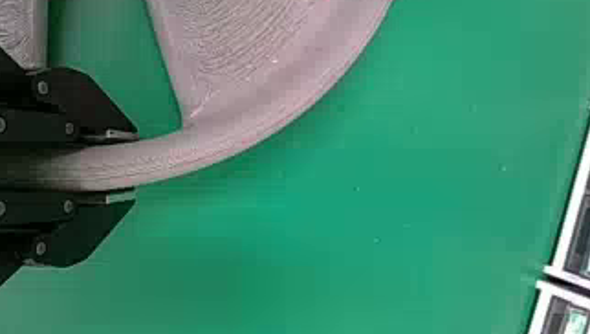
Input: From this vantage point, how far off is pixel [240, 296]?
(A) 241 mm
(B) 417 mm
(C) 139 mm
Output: A
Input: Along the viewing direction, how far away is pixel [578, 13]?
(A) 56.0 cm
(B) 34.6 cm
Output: B
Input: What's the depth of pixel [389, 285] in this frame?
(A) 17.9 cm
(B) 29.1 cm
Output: B
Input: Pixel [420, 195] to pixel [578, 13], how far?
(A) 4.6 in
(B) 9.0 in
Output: B
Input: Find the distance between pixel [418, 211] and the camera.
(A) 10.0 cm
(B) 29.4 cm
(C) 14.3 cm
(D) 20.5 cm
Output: B
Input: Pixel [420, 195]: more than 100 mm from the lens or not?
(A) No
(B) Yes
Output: B
